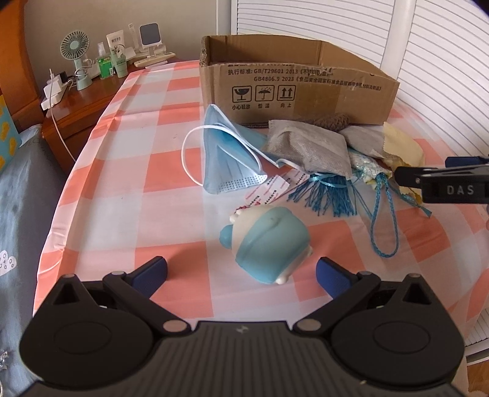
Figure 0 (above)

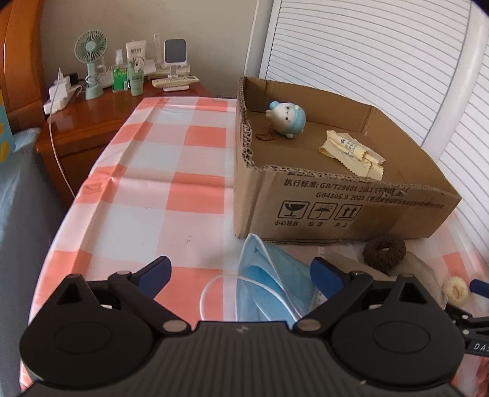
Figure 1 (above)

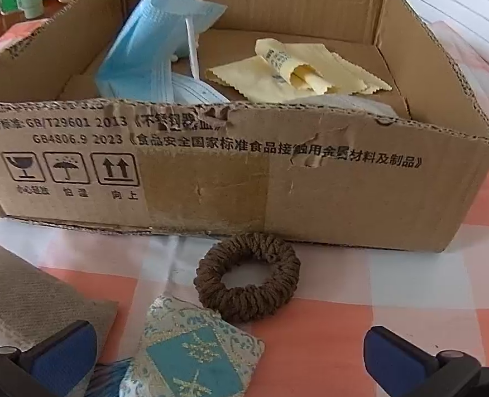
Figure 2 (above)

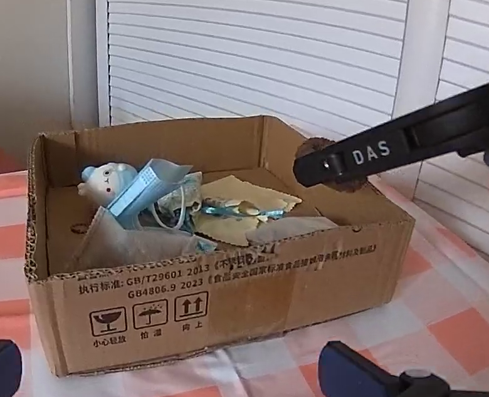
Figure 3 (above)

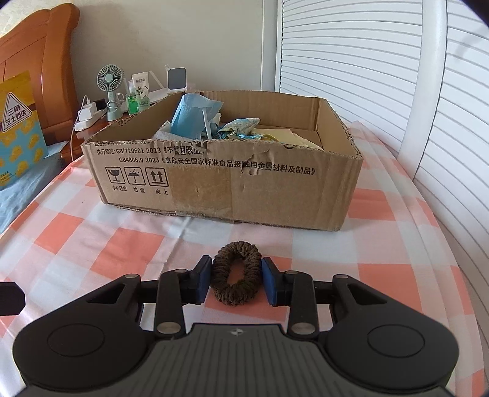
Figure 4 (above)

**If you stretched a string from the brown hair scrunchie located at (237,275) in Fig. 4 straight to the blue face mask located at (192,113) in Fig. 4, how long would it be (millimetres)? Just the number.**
176

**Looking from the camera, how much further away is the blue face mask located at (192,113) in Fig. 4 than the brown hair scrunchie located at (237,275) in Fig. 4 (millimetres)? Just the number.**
79

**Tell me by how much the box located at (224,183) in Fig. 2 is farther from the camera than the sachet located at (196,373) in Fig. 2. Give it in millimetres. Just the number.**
39

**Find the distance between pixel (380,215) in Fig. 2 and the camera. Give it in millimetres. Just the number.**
181

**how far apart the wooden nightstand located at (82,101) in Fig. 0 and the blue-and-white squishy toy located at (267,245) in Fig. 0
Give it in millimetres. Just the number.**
652

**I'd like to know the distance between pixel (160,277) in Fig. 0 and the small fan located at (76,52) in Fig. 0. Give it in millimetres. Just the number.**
780

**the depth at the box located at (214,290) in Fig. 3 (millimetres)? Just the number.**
263

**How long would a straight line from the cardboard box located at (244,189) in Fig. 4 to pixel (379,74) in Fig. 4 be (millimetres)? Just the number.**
440

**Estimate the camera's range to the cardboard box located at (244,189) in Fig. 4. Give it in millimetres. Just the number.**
178

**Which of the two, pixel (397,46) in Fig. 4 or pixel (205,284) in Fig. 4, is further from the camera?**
pixel (397,46) in Fig. 4

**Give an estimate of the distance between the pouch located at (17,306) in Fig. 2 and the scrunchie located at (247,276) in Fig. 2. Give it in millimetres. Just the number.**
102

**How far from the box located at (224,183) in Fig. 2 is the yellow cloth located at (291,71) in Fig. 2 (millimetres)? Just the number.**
118

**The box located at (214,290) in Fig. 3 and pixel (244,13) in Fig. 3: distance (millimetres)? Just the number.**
571

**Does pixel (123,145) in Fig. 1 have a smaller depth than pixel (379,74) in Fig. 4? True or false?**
true

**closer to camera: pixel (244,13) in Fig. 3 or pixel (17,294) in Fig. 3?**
pixel (17,294) in Fig. 3

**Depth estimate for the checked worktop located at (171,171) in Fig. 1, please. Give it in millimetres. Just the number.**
241

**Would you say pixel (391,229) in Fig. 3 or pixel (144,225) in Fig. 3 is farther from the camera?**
pixel (144,225) in Fig. 3

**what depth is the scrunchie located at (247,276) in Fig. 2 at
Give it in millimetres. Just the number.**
187

